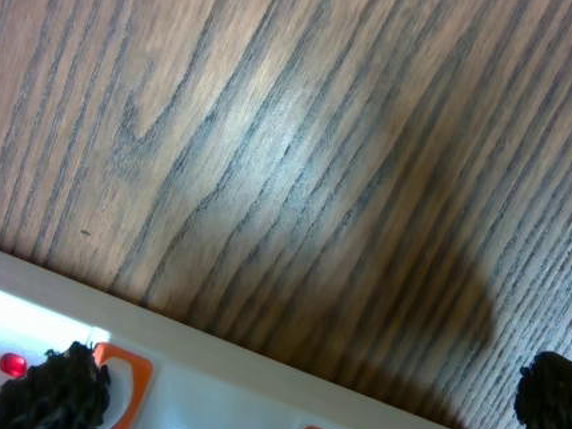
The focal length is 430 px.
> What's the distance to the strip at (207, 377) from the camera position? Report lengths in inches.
Close to 4.1 inches.
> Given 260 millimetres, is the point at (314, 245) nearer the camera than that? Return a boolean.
True
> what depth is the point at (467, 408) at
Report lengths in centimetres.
Depth: 11.2 centimetres.
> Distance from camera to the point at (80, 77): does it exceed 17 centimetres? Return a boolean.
False
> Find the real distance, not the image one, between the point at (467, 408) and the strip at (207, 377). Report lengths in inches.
2.7 inches
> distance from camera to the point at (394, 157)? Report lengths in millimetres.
The depth is 105 millimetres.
